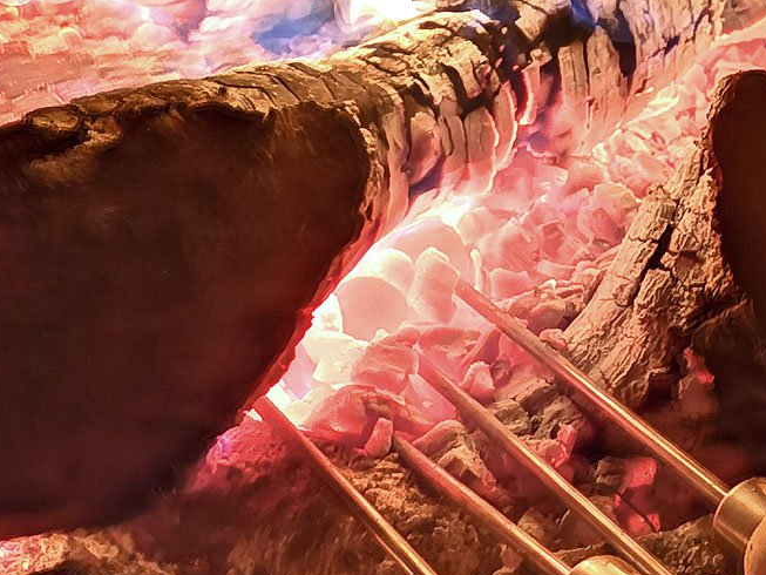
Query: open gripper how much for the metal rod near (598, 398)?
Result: Roughly 0.6 centimetres
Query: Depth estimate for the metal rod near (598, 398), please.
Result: Roughly 37.8 centimetres
